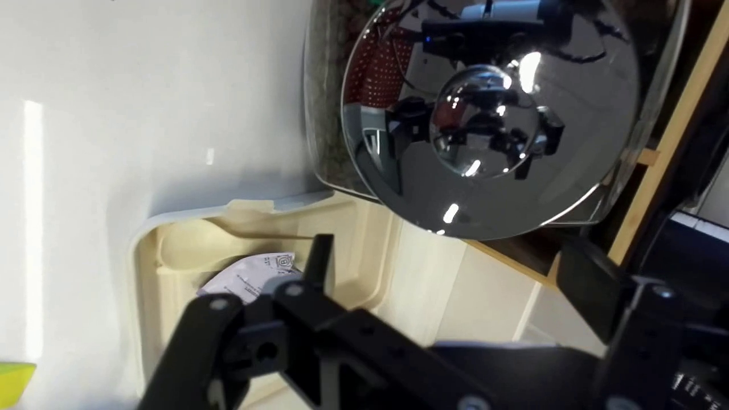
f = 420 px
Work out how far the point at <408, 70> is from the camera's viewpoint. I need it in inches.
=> Somewhere near 7.9 in.
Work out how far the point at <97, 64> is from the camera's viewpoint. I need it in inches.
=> Somewhere near 8.5 in.
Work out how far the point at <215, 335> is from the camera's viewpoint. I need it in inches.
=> Somewhere near 3.7 in.
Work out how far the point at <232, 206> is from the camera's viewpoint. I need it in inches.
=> Somewhere near 10.6 in.
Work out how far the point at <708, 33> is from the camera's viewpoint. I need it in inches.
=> Somewhere near 11.8 in.
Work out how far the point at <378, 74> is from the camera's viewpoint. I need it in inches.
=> Somewhere near 8.2 in.
